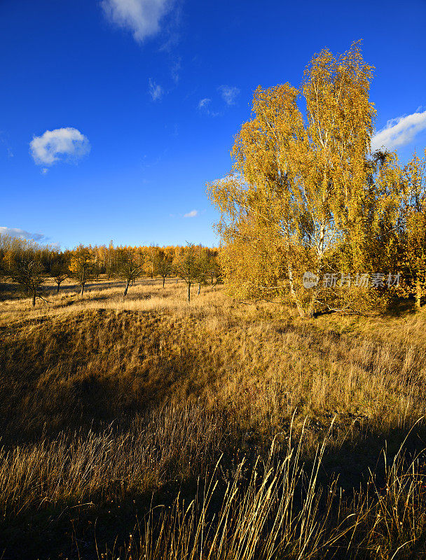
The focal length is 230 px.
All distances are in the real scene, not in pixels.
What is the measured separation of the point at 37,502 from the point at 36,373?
773 centimetres

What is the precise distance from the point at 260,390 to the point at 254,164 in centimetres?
1251

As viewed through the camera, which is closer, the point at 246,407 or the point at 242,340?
the point at 246,407

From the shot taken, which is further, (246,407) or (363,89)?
(363,89)

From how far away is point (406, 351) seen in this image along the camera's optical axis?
33.0ft

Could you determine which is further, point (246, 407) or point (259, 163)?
point (259, 163)

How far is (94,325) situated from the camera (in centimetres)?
1262

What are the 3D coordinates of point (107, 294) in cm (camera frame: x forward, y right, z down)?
(3228, -1458, 199)

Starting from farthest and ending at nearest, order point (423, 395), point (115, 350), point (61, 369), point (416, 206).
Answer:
1. point (416, 206)
2. point (115, 350)
3. point (61, 369)
4. point (423, 395)

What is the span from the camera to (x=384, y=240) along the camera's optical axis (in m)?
12.6

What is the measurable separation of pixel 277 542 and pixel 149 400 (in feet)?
21.3

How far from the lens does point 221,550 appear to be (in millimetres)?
2340

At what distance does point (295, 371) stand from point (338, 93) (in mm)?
15680

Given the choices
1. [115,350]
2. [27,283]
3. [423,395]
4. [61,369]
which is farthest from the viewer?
[27,283]

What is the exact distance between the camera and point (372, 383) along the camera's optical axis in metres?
6.92

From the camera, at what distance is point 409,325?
13.0m

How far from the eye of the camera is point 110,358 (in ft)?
34.3

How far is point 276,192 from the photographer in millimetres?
14070

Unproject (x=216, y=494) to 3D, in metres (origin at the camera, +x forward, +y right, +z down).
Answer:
(3.47, 0.05, 3.19)

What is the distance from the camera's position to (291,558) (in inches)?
90.0

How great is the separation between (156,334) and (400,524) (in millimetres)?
11133

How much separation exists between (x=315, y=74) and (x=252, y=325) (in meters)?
15.4

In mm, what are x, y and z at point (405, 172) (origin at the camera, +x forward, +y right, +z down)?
(12750, 10505, -5875)
